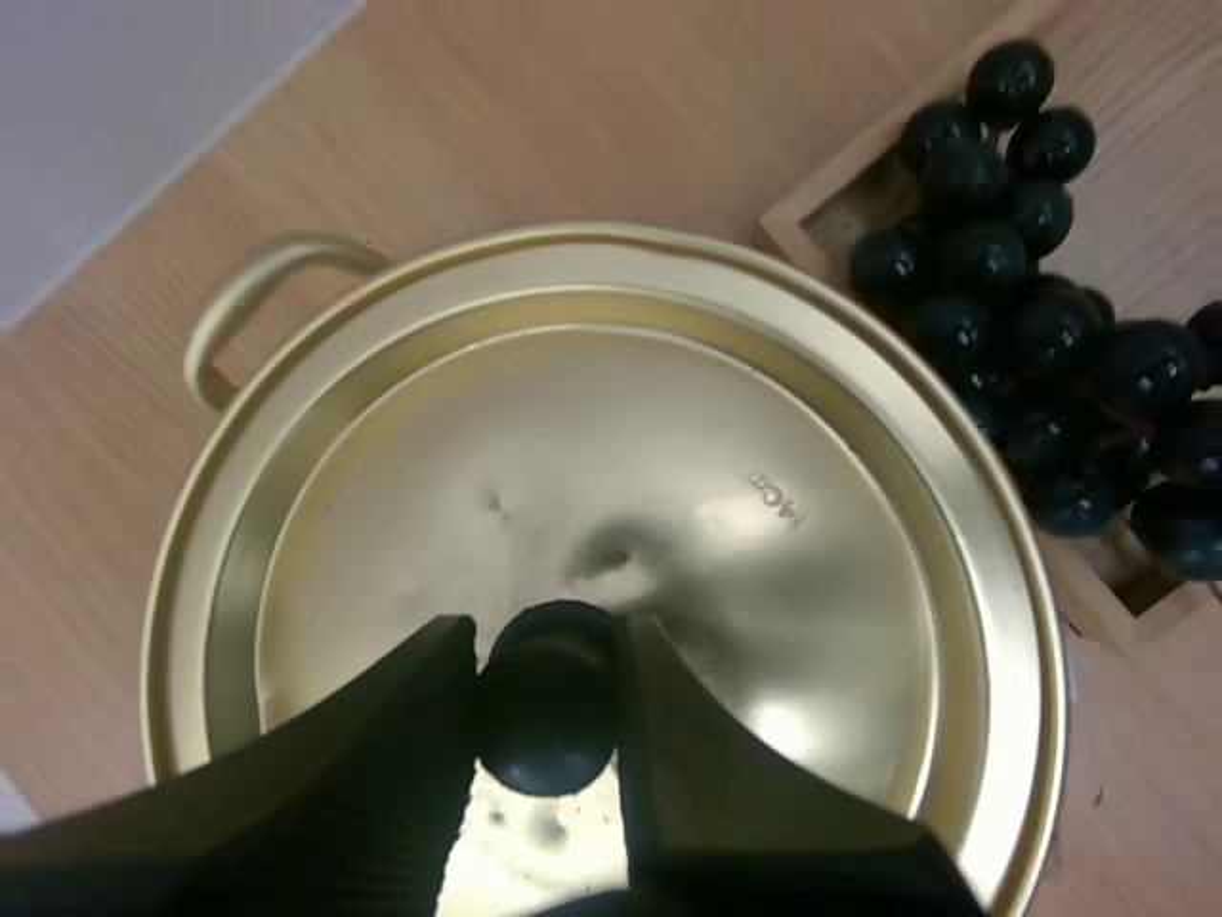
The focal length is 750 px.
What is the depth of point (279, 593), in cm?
15.7
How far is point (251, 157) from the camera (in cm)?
25.3
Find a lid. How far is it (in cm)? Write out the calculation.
Location: (625, 419)
Edge pixels: (194, 470), (1051, 605)
Size in pixels = sqrt((1051 - 194)**2 + (605 - 470)**2) = 868 px
Physical size ~ 16.5 cm
Depth = focal length * physical size / size in pixels = 750 * 16.5 / 868 = 14.3 cm
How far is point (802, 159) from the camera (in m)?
0.237
